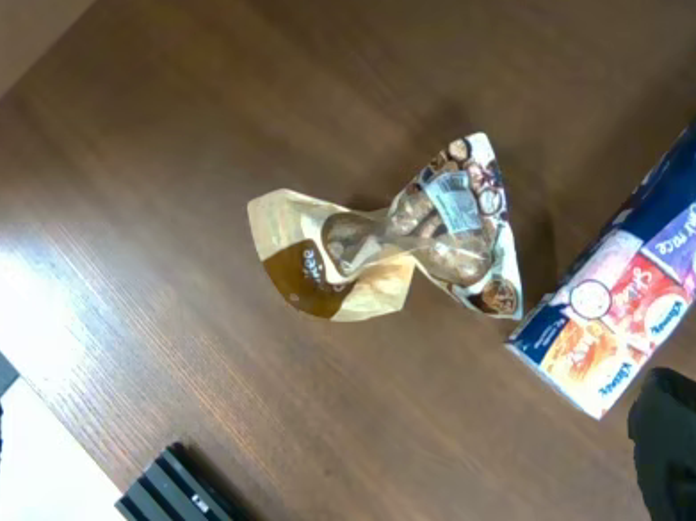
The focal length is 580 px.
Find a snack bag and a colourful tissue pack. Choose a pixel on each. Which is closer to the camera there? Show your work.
Snack bag: at (344, 255), depth ≈ 43.8 cm
Colourful tissue pack: at (588, 336), depth ≈ 39.2 cm
Depths: 39.2 < 43.8
Closer to the camera: colourful tissue pack
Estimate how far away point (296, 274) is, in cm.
43.5
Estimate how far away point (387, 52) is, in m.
0.519
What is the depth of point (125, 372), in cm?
48.9
